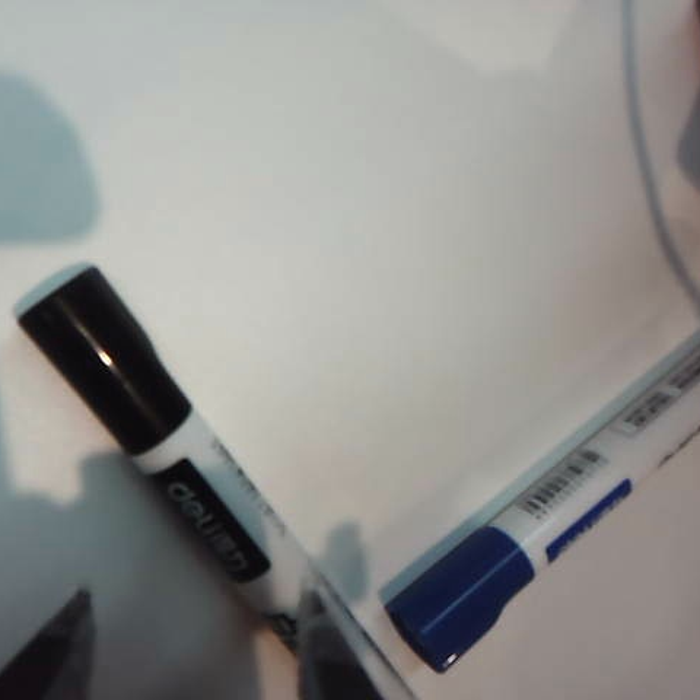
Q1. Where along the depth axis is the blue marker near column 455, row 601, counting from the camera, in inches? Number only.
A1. 5.6

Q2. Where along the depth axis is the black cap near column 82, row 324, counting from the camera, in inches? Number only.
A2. 4.3

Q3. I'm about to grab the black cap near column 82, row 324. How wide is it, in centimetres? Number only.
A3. 1.5

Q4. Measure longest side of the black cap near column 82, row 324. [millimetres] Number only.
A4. 35

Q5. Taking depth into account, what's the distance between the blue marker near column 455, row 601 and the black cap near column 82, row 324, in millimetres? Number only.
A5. 97

